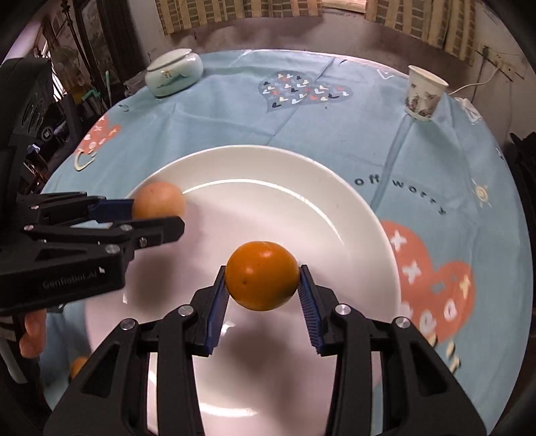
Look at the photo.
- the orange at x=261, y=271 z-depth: 9.3 cm
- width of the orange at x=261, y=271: 3.7 cm
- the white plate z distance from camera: 11.3 cm
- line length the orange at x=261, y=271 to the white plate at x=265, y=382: 9.3 cm
